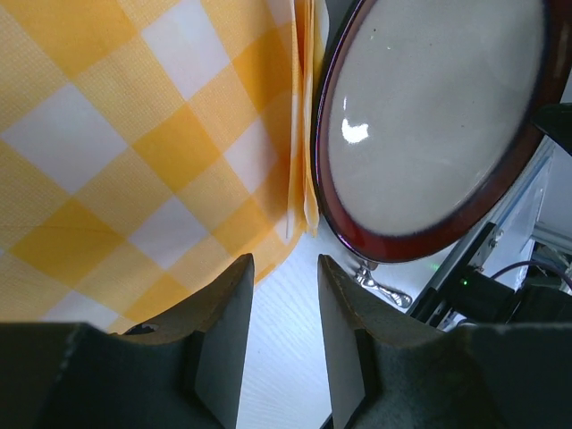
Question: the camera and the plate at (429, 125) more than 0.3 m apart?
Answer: No

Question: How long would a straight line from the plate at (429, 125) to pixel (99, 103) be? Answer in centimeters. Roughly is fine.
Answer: 20 cm

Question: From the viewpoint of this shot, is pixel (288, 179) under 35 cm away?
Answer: Yes

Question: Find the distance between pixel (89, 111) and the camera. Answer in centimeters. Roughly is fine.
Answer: 11 cm

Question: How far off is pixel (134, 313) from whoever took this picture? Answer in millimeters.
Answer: 151 mm

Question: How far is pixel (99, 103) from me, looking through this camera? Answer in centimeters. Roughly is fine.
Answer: 11 cm

